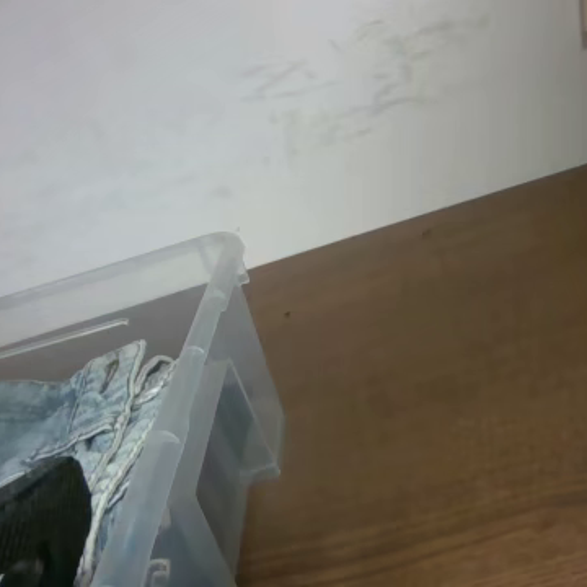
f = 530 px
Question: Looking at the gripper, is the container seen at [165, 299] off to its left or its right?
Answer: left

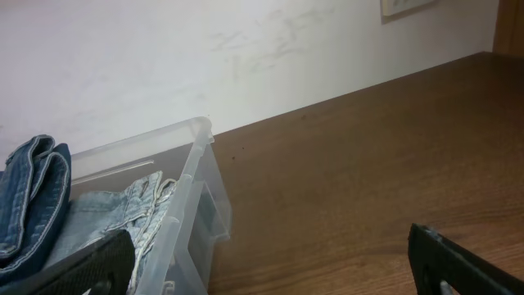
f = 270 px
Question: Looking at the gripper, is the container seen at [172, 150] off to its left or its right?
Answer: left

